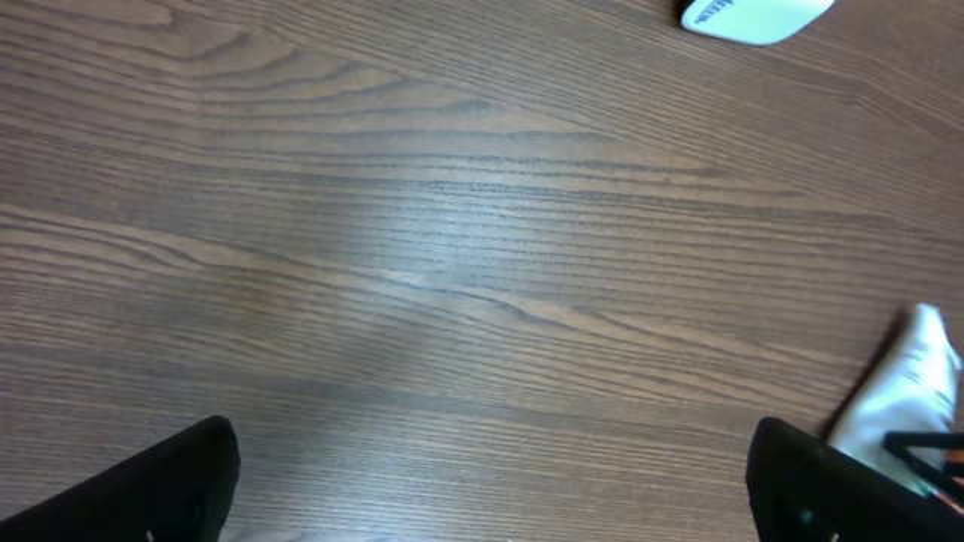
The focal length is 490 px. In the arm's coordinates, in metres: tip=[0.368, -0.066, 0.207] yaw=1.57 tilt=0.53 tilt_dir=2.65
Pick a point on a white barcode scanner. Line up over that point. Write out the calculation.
White barcode scanner: pixel (747, 21)
Where the gripper would land: (390, 327)
Gap right in the image ~ 0.235 m
Gap up in the image ~ 0.207 m
Image right, in the arm's axes = (cos(yaw), sin(yaw)) = (cos(1.57), sin(1.57)) = (0.001, 1.000)
Image up, in the arm's axes = (-sin(yaw), cos(yaw)) = (-1.000, 0.001)
Move = gap right * image right + gap up * image up = 0.235 * (0.001, 1.000) + 0.207 * (-1.000, 0.001) = (-0.207, 0.235) m
Target = tip + move = (0.368, -0.066) + (-0.207, 0.235) = (0.161, 0.169) m
Length of the move = sqrt((-0.207)**2 + 0.235**2) = 0.313 m
Lined up before moving (within 0.02 m)? 0.313 >= 0.02, so no
